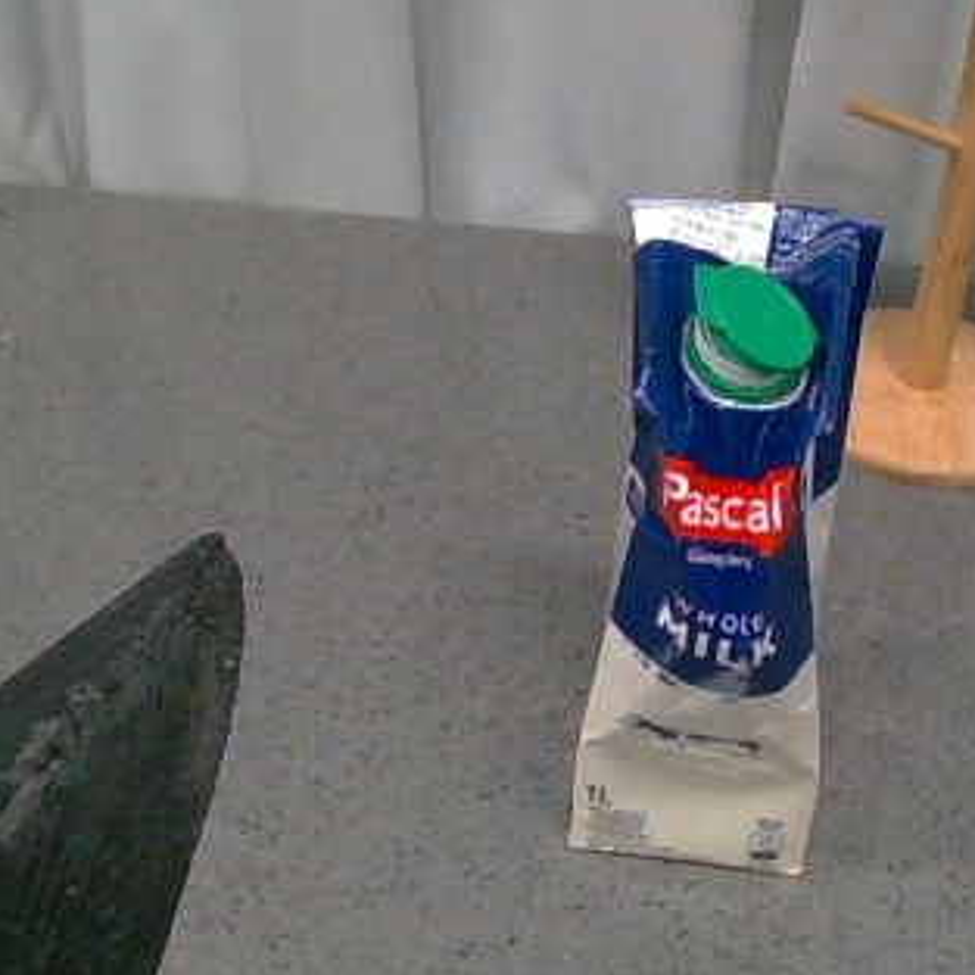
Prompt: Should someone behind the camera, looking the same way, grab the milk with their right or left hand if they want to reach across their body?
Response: Left.

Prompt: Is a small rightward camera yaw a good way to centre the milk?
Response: Yes.

